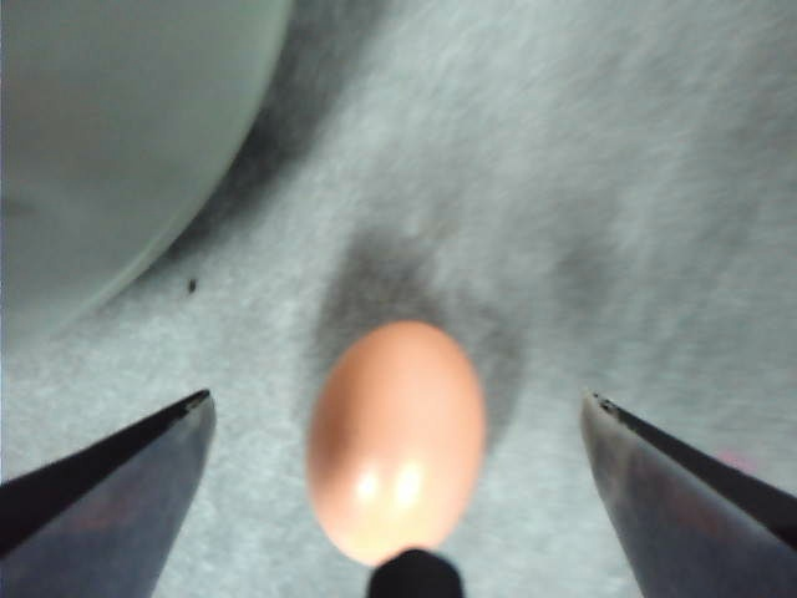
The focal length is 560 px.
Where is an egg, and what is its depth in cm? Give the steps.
Position in the image: (396, 426)
Edges: (396, 322), (396, 553)
Span in pixels = 553 - 322 = 231 px
True span ~ 5.3 cm
Distance from the camera = focal length * true span / span in pixels = 560 * 5.3 / 231 = 12.8 cm
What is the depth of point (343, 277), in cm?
16.3
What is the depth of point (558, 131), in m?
0.155
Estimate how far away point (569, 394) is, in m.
0.155
